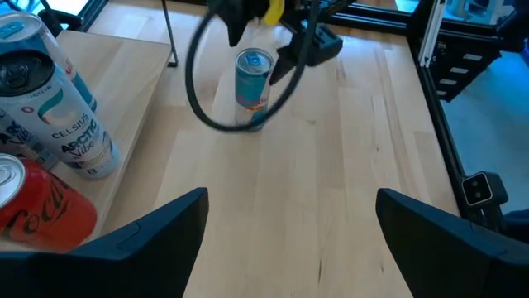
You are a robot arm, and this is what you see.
fingertip centering move for the red can at (48, 215):
20.5 centimetres to the left, 7.8 centimetres down
fingertip centering move for the slim silver-blue can at (254, 61):
2.8 centimetres to the left, 4.6 centimetres up
sideways move to the silver lid at (11, 166):
21.8 centimetres to the left
the silver lid at (11, 166) depth:
21.5 centimetres
forward distance from the jaw tips along the tool axis to the red can at (48, 215):
10.4 centimetres
the slim silver-blue can at (254, 61) forward distance from tips along the tool axis:
28.2 centimetres
